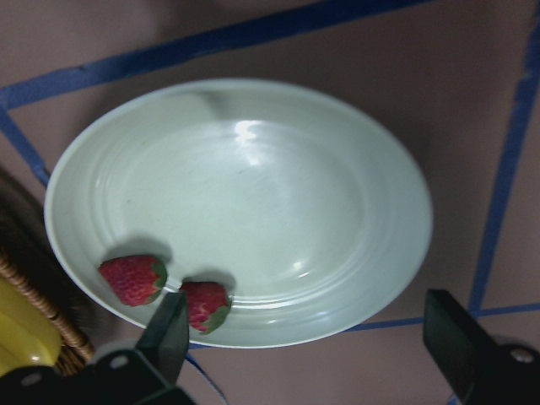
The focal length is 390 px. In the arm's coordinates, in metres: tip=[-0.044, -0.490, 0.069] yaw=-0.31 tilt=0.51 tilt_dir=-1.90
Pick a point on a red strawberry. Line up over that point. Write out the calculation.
Red strawberry: pixel (136, 278)
Going straight down, the gripper lands at: (300, 195)
Offset right in the image ≈ -0.094 m
Offset up in the image ≈ -0.045 m
Image right, in the arm's axes = (cos(yaw), sin(yaw)) = (cos(-0.31), sin(-0.31)) = (0.952, -0.305)
Image up, in the arm's axes = (-sin(yaw), cos(yaw)) = (0.305, 0.952)
Move = offset right · image right + offset up · image up = -0.094 · (0.952, -0.305) + (-0.045) · (0.305, 0.952) = (-0.103, -0.014) m
Goal = tip + move = (-0.044, -0.490) + (-0.103, -0.014) = (-0.147, -0.504) m
Distance to move = √((-0.103)² + (-0.014)²) = 0.104 m
Lined up before moving (within 0.02 m)? 0.104 ≥ 0.02, so no
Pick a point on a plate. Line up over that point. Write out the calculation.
Plate: pixel (267, 190)
Going straight down, the gripper lands at: (300, 195)
Offset right in the image ≈ -0.017 m
Offset up in the image ≈ 0.004 m
Image right, in the arm's axes = (cos(yaw), sin(yaw)) = (cos(-0.31), sin(-0.31)) = (0.952, -0.305)
Image up, in the arm's axes = (-sin(yaw), cos(yaw)) = (0.305, 0.952)
Move = offset right · image right + offset up · image up = -0.017 · (0.952, -0.305) + 0.004 · (0.305, 0.952) = (-0.015, 0.009) m
Goal = tip + move = (-0.044, -0.490) + (-0.015, 0.009) = (-0.059, -0.481) m
Distance to move = √((-0.015)² + 0.009²) = 0.017 m
Lined up before moving (within 0.02 m)? 0.017 < 0.02, so yes
